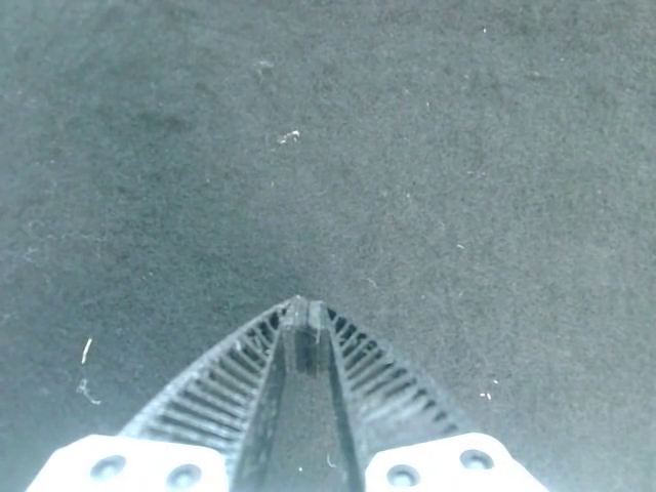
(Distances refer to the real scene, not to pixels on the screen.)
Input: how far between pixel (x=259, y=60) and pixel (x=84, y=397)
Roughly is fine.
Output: 145 millimetres
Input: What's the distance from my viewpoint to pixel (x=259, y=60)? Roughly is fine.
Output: 192 millimetres
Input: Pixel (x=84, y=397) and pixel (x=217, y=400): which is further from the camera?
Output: pixel (x=84, y=397)
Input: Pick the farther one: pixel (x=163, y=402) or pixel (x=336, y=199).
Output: pixel (x=336, y=199)
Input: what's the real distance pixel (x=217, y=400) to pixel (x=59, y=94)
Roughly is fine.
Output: 164 millimetres
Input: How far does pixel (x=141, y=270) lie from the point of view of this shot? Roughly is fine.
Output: 179 millimetres
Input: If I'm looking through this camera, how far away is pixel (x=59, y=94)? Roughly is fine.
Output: 195 millimetres
